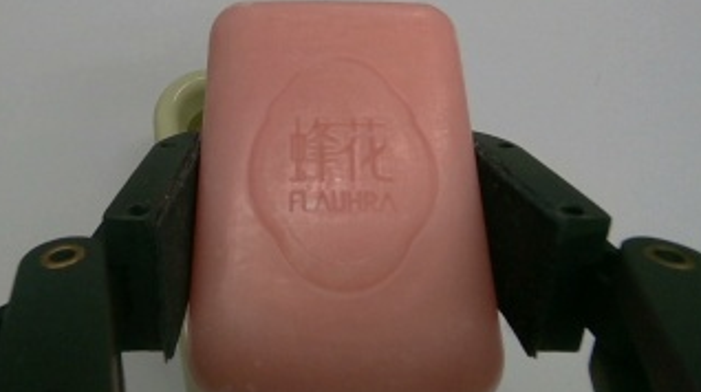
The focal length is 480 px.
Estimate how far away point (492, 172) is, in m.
0.079
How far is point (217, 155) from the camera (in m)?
0.077
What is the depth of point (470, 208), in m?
0.076
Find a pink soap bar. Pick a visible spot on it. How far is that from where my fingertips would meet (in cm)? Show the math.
Where the fingertips would meet: pixel (320, 170), depth: about 11.4 cm
Pink soap bar: pixel (342, 309), depth: about 6.8 cm
Forward = object depth - fingertip depth = 6.8 - 11.4 = -4.6 cm
Right of the fingertips: about -0.1 cm
Down from the fingertips: about 1.7 cm
Straight-line distance = sqrt(forward^2 + right^2 + down^2) = sqrt((-4.6)^2 + (-0.1)^2 + 1.7^2) = 4.9 cm
